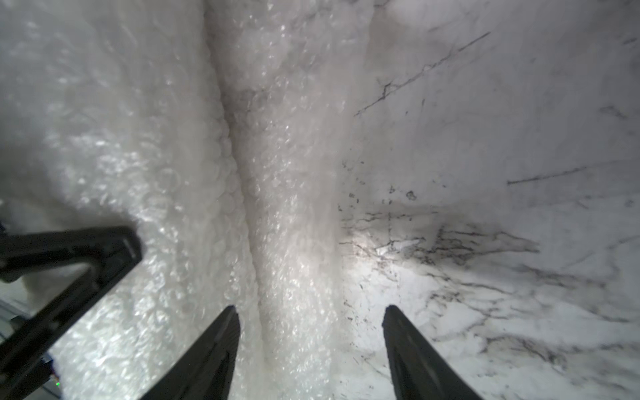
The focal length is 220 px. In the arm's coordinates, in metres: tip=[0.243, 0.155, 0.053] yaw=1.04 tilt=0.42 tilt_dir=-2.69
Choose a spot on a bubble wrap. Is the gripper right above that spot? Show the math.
Bubble wrap: pixel (116, 145)
Where the gripper would land: (339, 267)
Error right in the picture ≈ -0.071 m
Error up in the picture ≈ 0.067 m
Picture right, in the arm's axes = (cos(yaw), sin(yaw)) = (cos(1.04), sin(1.04)) = (0.506, 0.862)
Picture up, in the arm's axes = (-sin(yaw), cos(yaw)) = (-0.862, 0.506)
Move = error right * picture right + error up * picture up = -0.071 * (0.506, 0.862) + 0.067 * (-0.862, 0.506) = (-0.094, -0.027) m
Target = tip + move = (0.243, 0.155) + (-0.094, -0.027) = (0.149, 0.128) m
Distance to move = sqrt((-0.094)^2 + (-0.027)^2) = 0.098 m
Lined up (within 0.02 m)? 0.098 >= 0.02, so no
